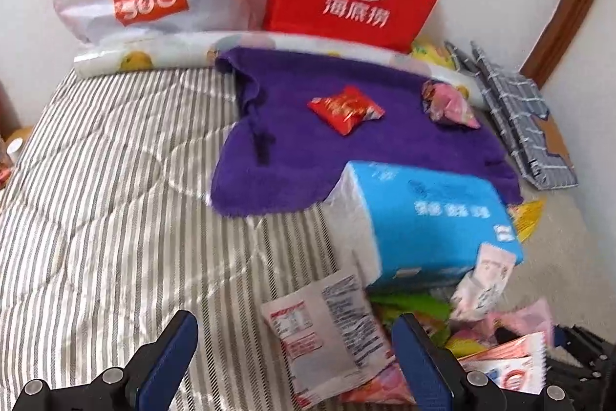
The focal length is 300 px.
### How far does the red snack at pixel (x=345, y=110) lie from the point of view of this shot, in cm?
29.3 cm

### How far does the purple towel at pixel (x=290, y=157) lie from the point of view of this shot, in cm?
26.6 cm

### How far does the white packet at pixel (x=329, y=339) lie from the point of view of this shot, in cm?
16.9 cm

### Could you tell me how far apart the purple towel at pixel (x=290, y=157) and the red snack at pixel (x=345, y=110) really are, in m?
0.087 m

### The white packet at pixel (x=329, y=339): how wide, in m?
0.058 m

